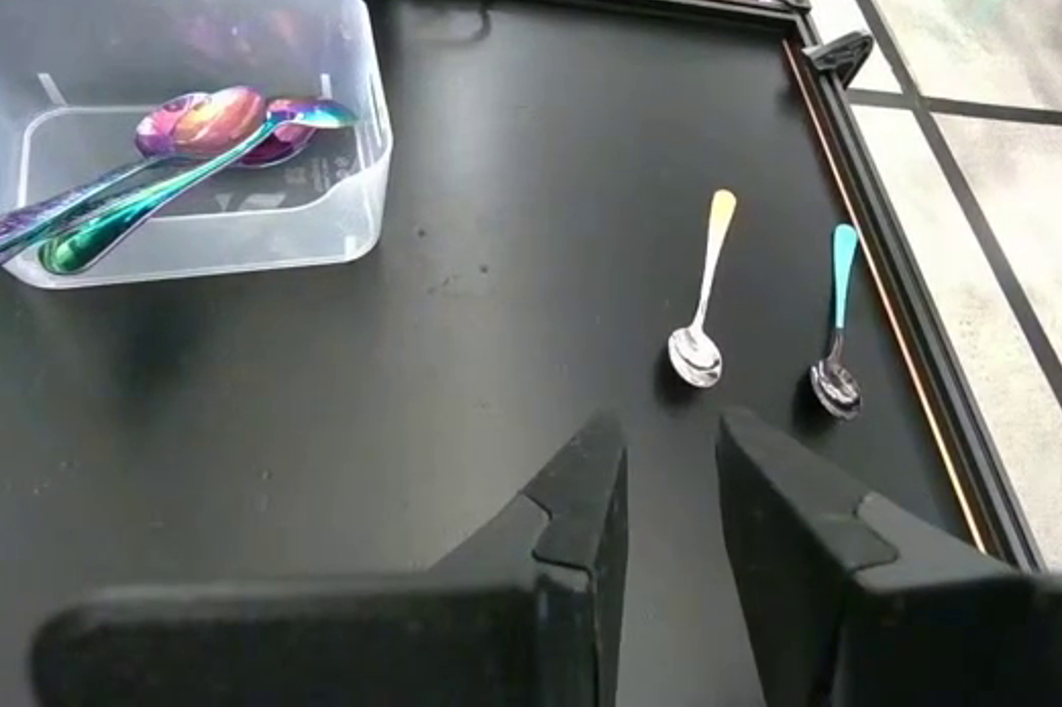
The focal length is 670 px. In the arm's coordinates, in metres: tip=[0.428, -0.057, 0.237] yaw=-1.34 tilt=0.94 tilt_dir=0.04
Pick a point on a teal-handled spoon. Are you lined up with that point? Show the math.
Teal-handled spoon: pixel (838, 331)
Going straight down, the gripper lands at: (499, 643)
Error right in the image ≈ 0.213 m
Error up in the image ≈ 0.201 m
Image right, in the arm's axes = (cos(yaw), sin(yaw)) = (cos(-1.34), sin(-1.34)) = (0.229, -0.973)
Image up, in the arm's axes = (-sin(yaw), cos(yaw)) = (0.973, 0.229)
Move = error right × image right + error up × image up = 0.213 × (0.229, -0.973) + 0.201 × (0.973, 0.229) = (0.244, -0.161) m
Target = tip + move = (0.428, -0.057) + (0.244, -0.161) = (0.672, -0.218) m
Distance to move = √(0.244² + (-0.161)²) = 0.292 m
Lined up (within 0.02 m)? 0.292 ≥ 0.02, so no
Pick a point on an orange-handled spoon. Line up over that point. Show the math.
Orange-handled spoon: pixel (700, 298)
Going straight down, the gripper lands at: (499, 643)
Error right in the image ≈ 0.113 m
Error up in the image ≈ 0.209 m
Image right, in the arm's axes = (cos(yaw), sin(yaw)) = (cos(-1.34), sin(-1.34)) = (0.229, -0.973)
Image up, in the arm's axes = (-sin(yaw), cos(yaw)) = (0.973, 0.229)
Move = error right × image right + error up × image up = 0.113 × (0.229, -0.973) + 0.209 × (0.973, 0.229) = (0.229, -0.062) m
Target = tip + move = (0.428, -0.057) + (0.229, -0.062) = (0.657, -0.119) m
Distance to move = √(0.229² + (-0.062)²) = 0.237 m
Lined up already (within 0.02 m)? 0.237 ≥ 0.02, so no
